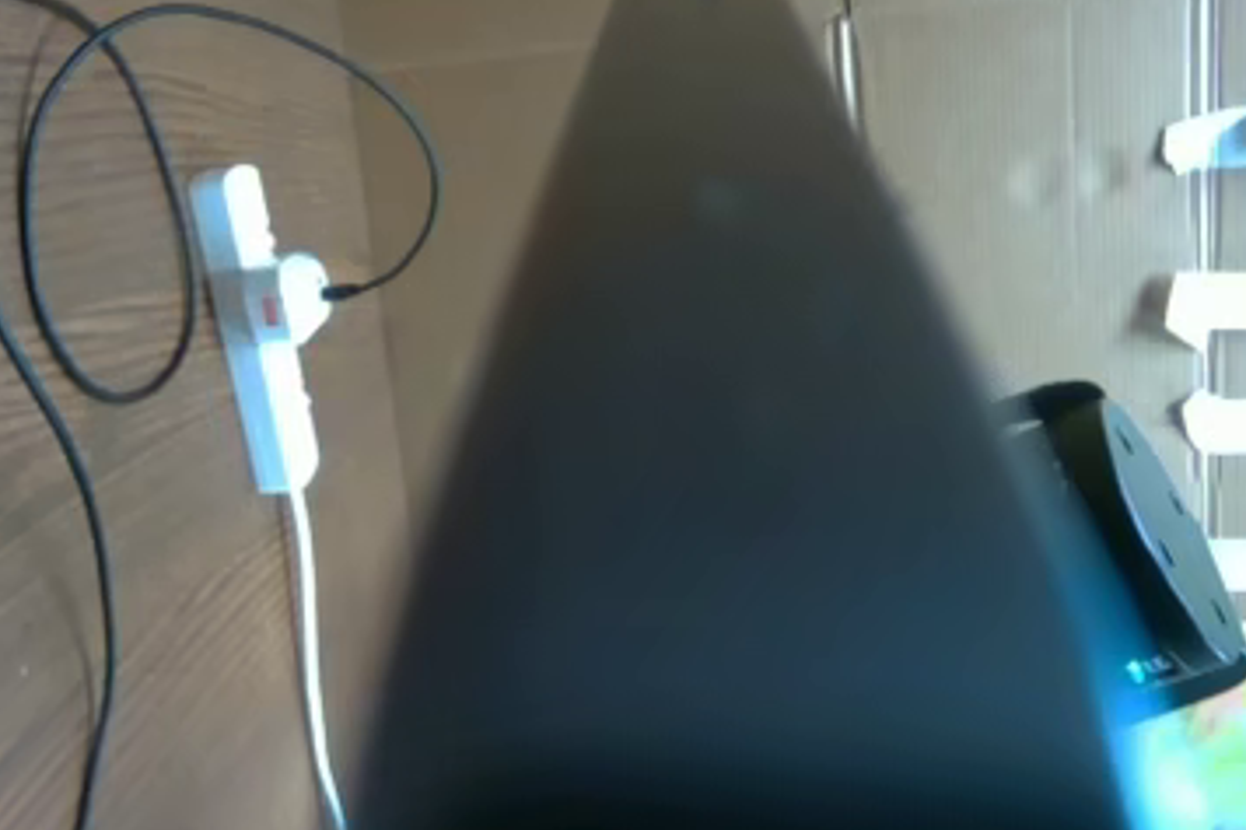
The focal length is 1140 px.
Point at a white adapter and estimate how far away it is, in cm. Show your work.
Position in the image: (267, 288)
Endpoints: (240, 165), (311, 475)
Size in the image = √((311 - 240)² + (475 - 165)²) = 318 px
True size ≈ 20.5 cm
Distance = focal length · true size / size in the image = 1140 · 20.5 / 318 = 73.5 cm
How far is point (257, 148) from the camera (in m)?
0.79
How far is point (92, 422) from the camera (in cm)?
54.1
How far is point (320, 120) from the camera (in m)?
0.93
